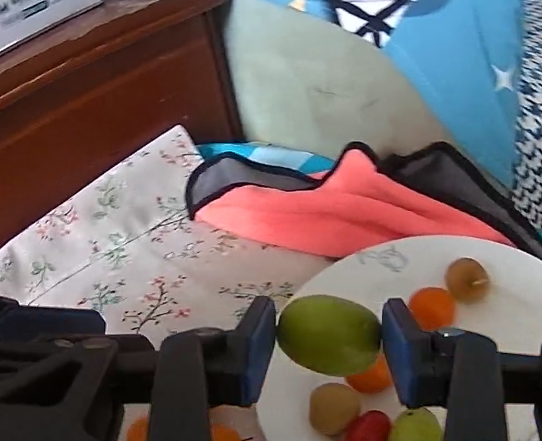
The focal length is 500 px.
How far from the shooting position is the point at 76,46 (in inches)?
15.63

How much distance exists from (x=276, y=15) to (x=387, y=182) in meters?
0.206

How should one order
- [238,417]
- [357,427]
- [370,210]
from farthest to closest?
[370,210] > [238,417] > [357,427]

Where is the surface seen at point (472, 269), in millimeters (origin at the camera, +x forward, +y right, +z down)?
(292, 122, 31)

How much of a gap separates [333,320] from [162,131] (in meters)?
0.411

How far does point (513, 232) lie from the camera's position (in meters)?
0.318

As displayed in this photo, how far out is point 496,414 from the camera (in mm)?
65

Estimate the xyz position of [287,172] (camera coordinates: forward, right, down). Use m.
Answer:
(0.455, 0.015, -0.043)

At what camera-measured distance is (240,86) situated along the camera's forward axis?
0.557 meters

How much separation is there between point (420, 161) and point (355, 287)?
0.112 meters

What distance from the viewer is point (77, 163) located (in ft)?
1.484

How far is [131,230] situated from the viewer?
0.453 metres

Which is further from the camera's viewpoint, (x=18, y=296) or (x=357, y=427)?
(x=18, y=296)

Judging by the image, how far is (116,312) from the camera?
1.214ft

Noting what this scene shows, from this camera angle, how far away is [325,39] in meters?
0.424

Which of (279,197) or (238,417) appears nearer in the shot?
(238,417)

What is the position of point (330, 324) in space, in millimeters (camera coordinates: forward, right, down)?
(139, 16, 29)

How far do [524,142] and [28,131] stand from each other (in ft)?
1.429

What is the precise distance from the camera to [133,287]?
0.393m

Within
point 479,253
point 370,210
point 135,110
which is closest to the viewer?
point 479,253

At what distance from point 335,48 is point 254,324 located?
356 mm

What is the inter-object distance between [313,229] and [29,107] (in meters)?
0.265

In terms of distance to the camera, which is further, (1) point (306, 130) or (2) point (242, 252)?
(1) point (306, 130)
